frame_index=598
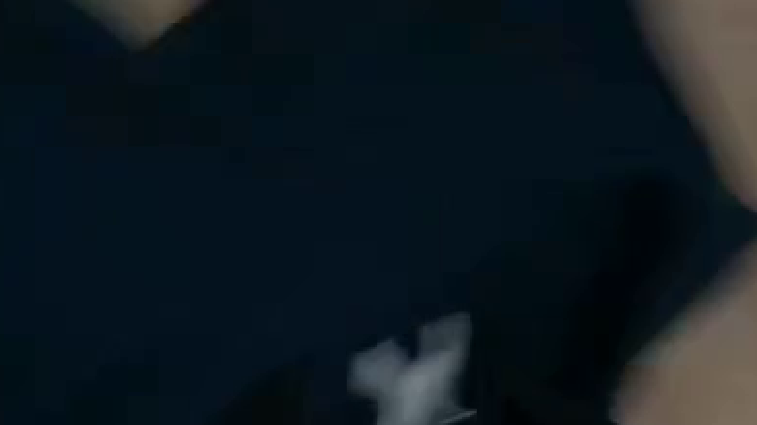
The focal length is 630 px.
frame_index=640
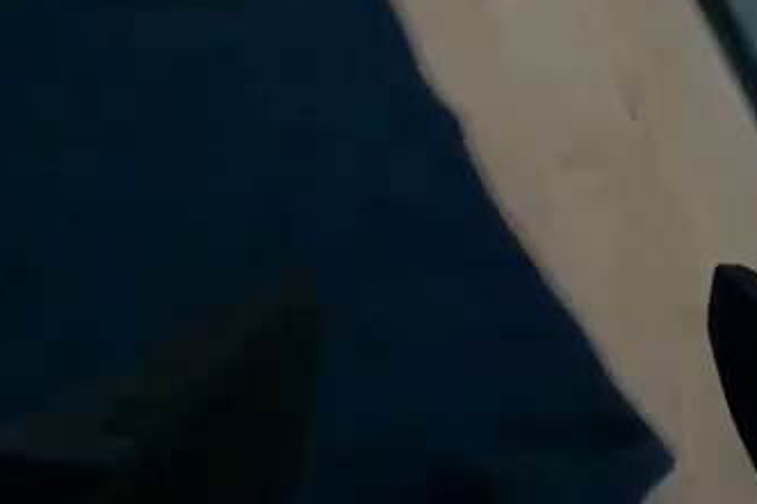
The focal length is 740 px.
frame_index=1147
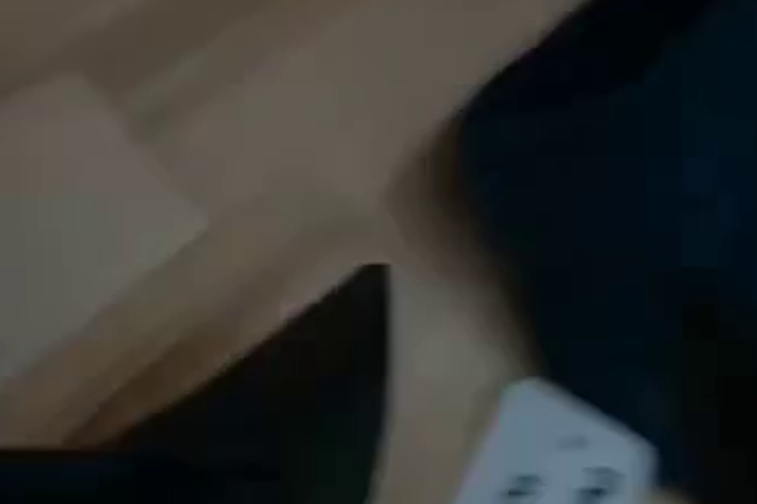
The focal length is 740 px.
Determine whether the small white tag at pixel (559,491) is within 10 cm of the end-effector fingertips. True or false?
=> true
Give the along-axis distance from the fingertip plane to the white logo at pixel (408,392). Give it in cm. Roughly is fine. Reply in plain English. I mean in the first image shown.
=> 9 cm ahead.
